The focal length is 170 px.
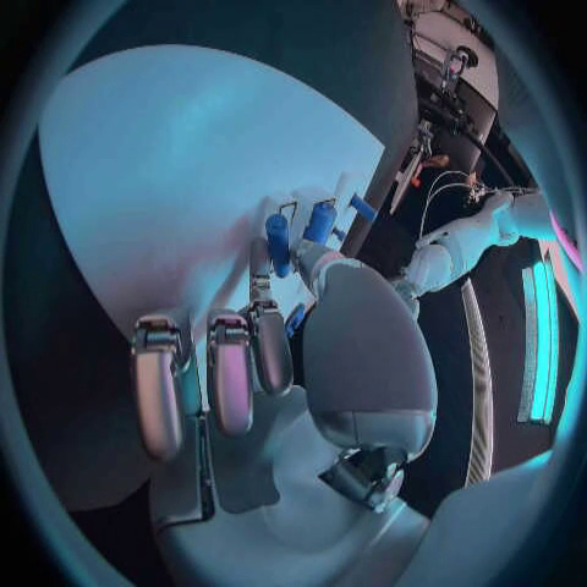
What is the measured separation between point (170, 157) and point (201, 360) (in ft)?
0.503

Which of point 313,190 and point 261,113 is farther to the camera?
point 313,190

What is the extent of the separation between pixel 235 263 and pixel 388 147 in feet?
1.172

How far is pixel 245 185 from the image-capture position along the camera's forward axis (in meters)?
0.091

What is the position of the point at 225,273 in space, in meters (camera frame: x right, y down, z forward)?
(-0.050, -0.012, 0.121)

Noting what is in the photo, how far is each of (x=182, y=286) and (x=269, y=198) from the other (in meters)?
0.079

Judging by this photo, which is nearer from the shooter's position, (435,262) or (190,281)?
(190,281)

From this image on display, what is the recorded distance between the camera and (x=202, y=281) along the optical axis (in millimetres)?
106

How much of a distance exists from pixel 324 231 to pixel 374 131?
6.78 inches

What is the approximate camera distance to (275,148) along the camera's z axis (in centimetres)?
9.1

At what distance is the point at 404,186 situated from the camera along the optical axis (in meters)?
1.171

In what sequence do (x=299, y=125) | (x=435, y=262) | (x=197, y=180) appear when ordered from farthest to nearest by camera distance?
(x=435, y=262) > (x=299, y=125) > (x=197, y=180)

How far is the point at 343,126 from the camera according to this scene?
0.406ft

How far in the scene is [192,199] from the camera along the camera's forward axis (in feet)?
0.232

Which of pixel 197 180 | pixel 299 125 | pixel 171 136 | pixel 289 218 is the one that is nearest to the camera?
pixel 171 136

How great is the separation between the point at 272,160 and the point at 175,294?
94mm

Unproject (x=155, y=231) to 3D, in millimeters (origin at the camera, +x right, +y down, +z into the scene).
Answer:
(-66, -24, 63)

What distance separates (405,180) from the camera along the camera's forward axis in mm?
1140

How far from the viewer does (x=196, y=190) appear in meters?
0.069

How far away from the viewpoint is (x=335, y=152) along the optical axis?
0.455 ft

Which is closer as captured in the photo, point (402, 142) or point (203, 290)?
point (203, 290)

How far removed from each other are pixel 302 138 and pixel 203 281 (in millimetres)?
111

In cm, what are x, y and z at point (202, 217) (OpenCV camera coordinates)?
(-4.9, -3.4, 8.1)
